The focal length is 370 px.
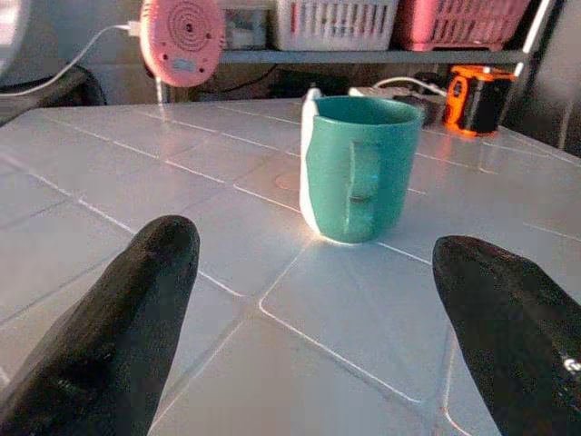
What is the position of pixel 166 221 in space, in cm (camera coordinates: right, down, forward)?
(-3.2, 0.1, 9.3)

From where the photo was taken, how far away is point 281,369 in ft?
0.580

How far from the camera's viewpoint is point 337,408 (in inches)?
6.32

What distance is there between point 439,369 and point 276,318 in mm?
88

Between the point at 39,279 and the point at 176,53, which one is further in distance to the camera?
the point at 176,53

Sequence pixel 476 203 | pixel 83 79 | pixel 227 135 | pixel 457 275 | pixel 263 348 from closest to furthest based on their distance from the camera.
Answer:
pixel 457 275 → pixel 263 348 → pixel 476 203 → pixel 227 135 → pixel 83 79

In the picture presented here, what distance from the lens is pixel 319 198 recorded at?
246 mm

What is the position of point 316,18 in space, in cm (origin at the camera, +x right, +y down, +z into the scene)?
(4.1, -34.2, 62.5)

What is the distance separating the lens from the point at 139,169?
38.2cm

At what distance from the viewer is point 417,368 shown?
180mm

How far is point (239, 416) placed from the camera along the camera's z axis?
15.5 centimetres

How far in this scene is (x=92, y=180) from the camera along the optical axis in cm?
35.6

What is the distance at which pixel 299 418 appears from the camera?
0.156m

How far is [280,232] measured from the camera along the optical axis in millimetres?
281

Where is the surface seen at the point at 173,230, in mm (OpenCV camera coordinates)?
(-29, 3, 90)

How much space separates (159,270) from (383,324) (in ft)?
0.525

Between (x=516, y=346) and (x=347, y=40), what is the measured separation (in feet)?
2.244

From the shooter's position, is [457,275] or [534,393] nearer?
[534,393]

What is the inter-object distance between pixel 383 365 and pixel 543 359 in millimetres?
130

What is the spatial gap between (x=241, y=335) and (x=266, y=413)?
45 millimetres

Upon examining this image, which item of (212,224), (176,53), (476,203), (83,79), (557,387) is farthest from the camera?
(83,79)
